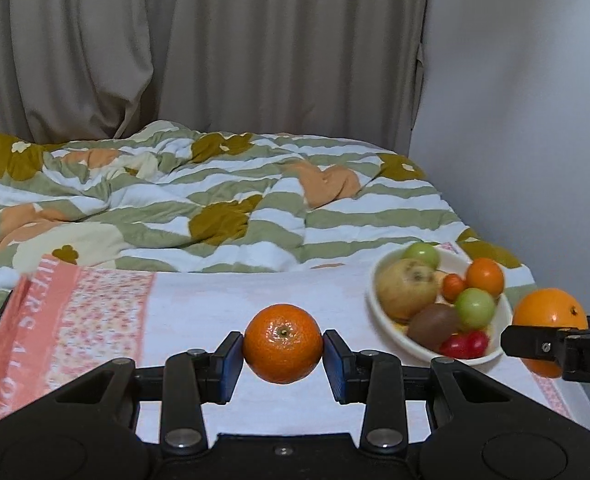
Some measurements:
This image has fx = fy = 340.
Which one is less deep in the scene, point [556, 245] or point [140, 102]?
point [556, 245]
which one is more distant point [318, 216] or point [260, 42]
point [260, 42]
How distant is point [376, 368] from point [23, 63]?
approx. 1.511 m
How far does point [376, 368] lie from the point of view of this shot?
approx. 0.095 m
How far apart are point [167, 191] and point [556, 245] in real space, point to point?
approx. 1.073 m
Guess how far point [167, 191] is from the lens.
approx. 0.866 m
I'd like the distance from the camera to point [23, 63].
approx. 0.870 m
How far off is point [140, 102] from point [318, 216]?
approx. 0.883 m
